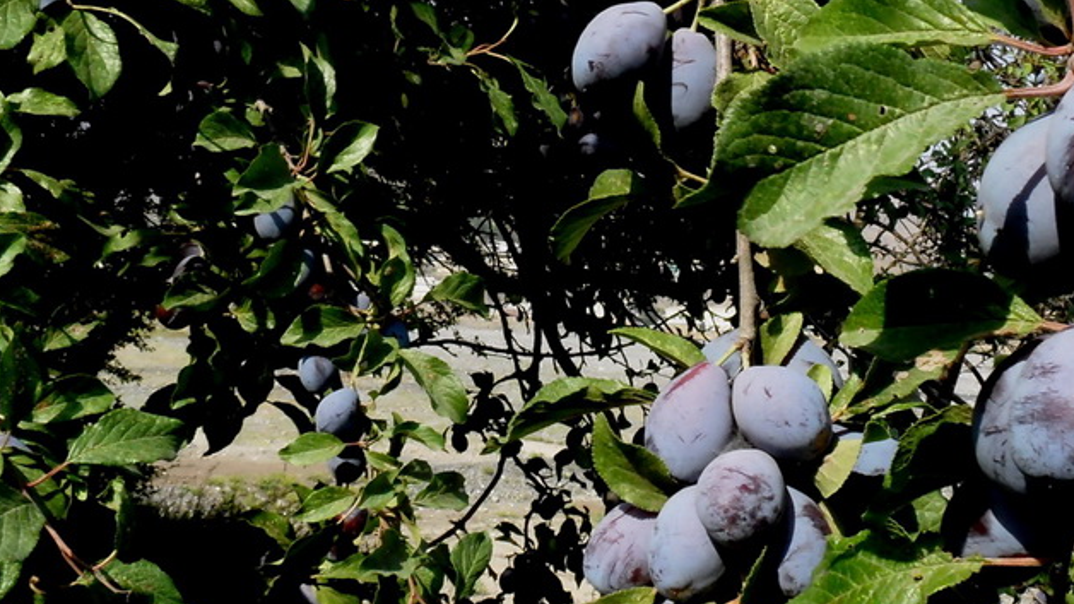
Q: distance between the green leaf seen at [838, 130] and the cluster of plums seen at [724, 483]?
a: 2.7 inches b: 5.7 inches c: 1.3 inches d: 11.9 inches
Answer: b
So how far is the surface at [780, 324] from the surface at [879, 158]?
a: 7.0 inches b: 3.5 inches c: 14.1 inches d: 28.5 inches
Answer: a
How far is the surface at [602, 59] to the surface at [797, 447]?
a: 8.2 inches b: 2.0 inches c: 16.6 inches d: 4.0 inches
Answer: a
